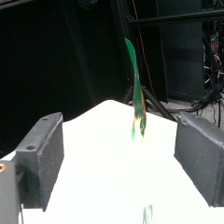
Pixel [125, 90] is how far from pixel [126, 147] (feet)?
4.3 ft.
I'd like the distance from the camera to pixel [126, 147]. (Unit: feet)
1.4 ft.
is pixel [105, 208] nearer to camera compared to pixel [220, 105]
Reply YES or NO.
YES.
Judging by depth only, is pixel [27, 130] nearer to the viewer than pixel [208, 35]? Reply YES or NO.
YES.
Camera distance of pixel [125, 90] (feet)?
5.6 ft.
